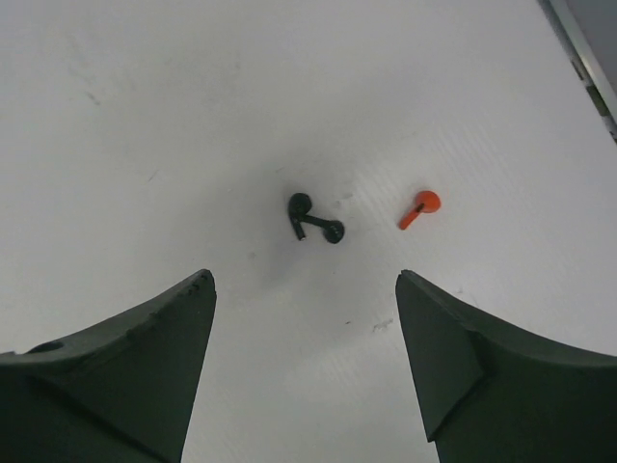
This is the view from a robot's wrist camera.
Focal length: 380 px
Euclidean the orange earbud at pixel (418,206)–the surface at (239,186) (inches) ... 4.9
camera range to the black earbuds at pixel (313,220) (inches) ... 10.2
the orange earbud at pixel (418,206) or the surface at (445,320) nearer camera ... surface at (445,320)
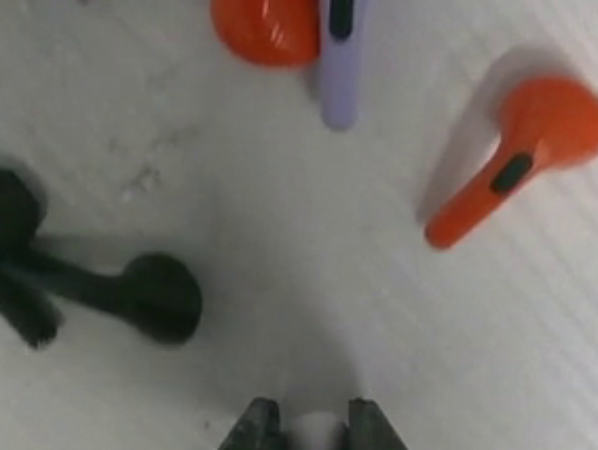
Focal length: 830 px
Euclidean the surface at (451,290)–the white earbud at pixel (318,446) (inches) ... 1.4
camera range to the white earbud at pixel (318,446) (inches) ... 5.3
